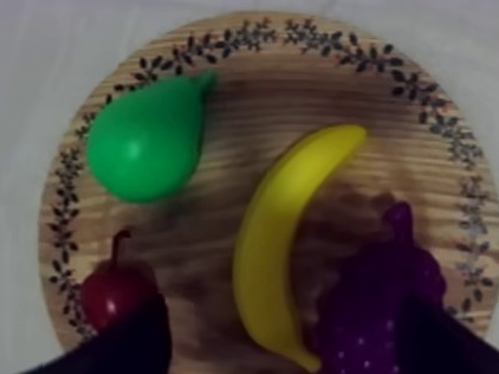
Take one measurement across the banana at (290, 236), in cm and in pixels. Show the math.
Real size ≈ 12.7 cm
Edge pixels: (269, 349), (311, 133)
Size in pixels = sqrt((311 - 269)^2 + (349 - 133)^2) = 220 px
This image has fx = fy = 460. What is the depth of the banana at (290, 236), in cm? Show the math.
Distance = focal length * real size / size in pixels = 460 * 12.7 / 220 = 26.6 cm
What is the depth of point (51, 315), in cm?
28.3
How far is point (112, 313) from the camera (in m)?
0.25
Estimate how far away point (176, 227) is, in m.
0.29
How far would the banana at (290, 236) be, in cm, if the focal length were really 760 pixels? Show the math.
Distance = focal length * real size / size in pixels = 760 * 12.7 / 220 = 43.9 cm
